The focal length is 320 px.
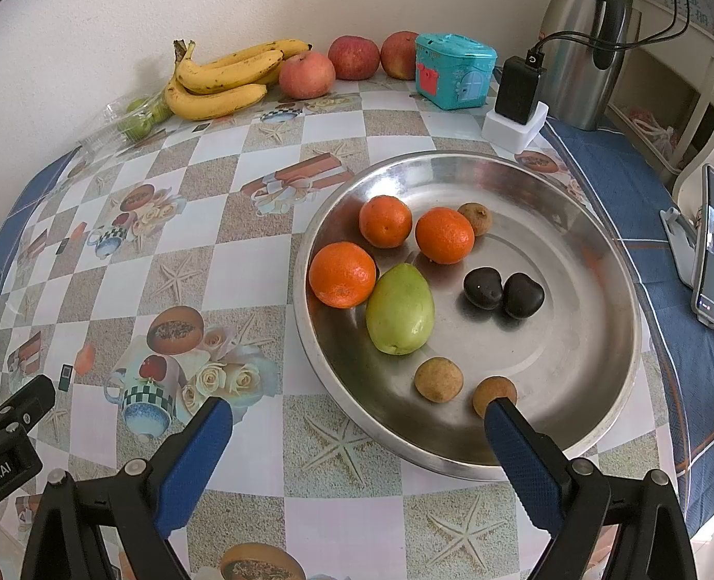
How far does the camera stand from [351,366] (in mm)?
173

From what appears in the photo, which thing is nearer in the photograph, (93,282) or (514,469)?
(514,469)

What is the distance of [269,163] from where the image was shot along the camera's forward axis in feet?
0.955

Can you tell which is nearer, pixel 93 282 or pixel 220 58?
pixel 93 282

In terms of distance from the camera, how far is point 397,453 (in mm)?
131

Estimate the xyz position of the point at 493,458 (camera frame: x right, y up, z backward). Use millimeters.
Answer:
(69, -84, -132)

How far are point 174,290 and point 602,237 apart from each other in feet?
1.118

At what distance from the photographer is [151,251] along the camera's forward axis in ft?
0.819

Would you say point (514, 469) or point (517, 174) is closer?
point (514, 469)

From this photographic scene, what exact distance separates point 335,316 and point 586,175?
320 mm

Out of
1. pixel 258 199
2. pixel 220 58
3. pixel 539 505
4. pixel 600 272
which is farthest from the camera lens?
pixel 220 58

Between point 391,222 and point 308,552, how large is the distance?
0.210m

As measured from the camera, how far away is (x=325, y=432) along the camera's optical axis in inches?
6.60

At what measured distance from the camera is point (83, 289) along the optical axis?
0.236m

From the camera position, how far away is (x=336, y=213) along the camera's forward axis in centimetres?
21.3

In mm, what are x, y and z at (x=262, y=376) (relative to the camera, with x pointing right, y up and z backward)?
(-59, -54, -186)

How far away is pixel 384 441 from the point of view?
13.4 centimetres

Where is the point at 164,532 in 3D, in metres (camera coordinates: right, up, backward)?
(-0.046, -0.056, -0.047)

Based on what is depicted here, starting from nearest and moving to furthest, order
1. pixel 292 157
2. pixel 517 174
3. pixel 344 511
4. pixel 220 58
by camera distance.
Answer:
pixel 344 511 < pixel 517 174 < pixel 292 157 < pixel 220 58

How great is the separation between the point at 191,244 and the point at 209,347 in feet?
0.338

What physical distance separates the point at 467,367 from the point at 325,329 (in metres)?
0.089

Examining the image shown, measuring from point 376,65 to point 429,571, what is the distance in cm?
54.3

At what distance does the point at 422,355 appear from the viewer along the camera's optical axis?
18.7 cm
